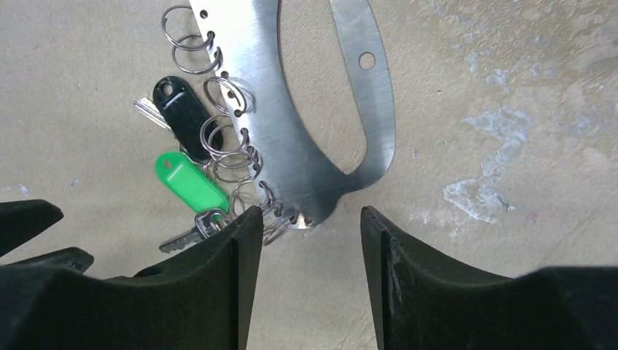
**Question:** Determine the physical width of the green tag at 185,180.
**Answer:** approx. 0.8 in

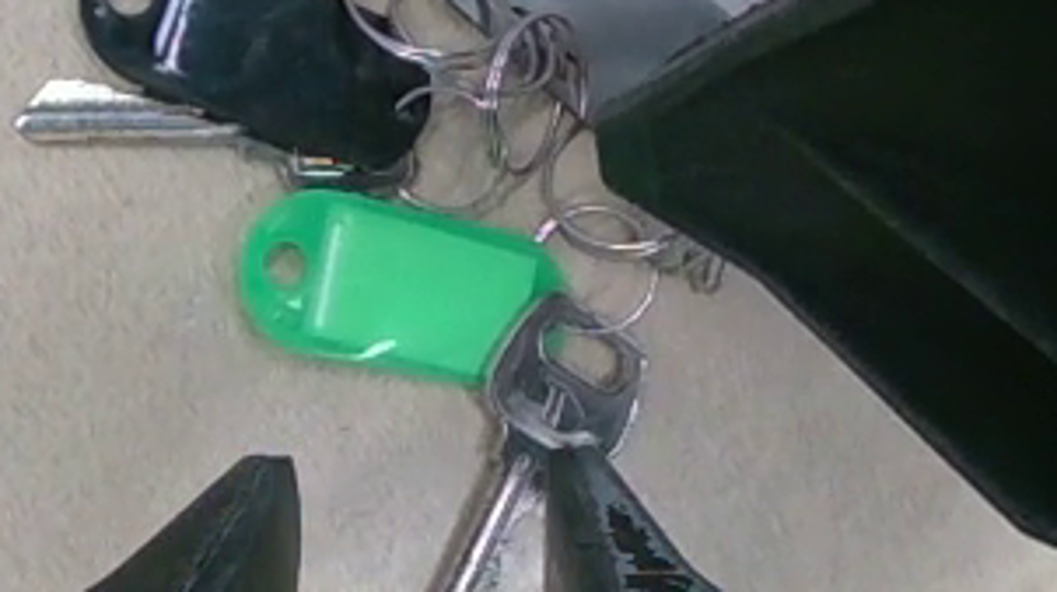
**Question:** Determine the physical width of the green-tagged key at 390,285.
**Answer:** approx. 0.8 in

